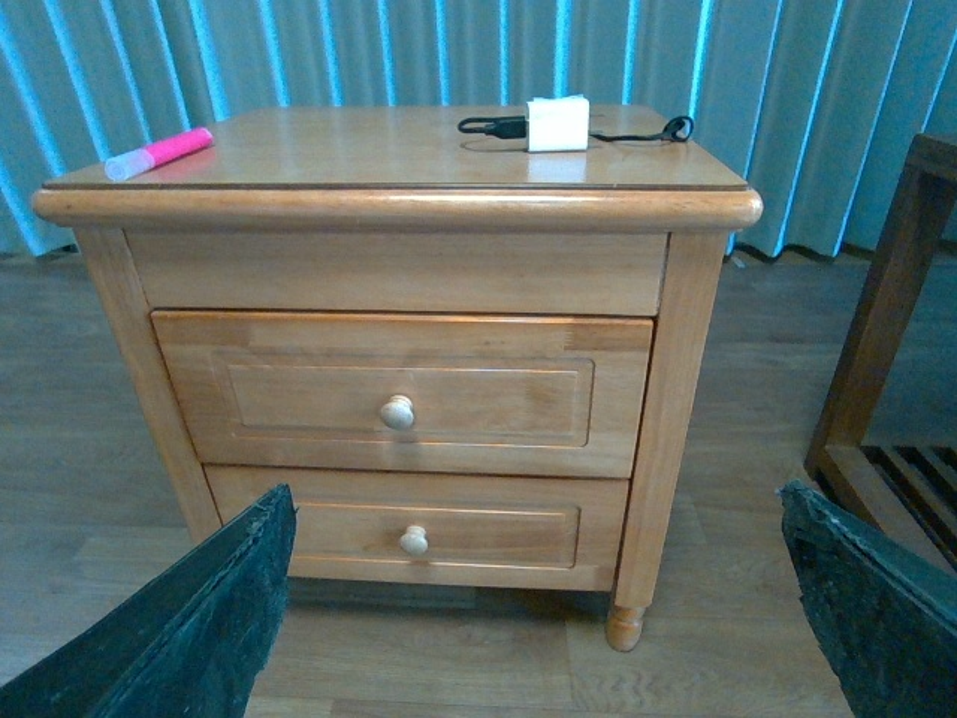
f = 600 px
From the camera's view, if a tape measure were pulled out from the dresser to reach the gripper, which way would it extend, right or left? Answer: Right
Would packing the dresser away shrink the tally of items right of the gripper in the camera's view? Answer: No
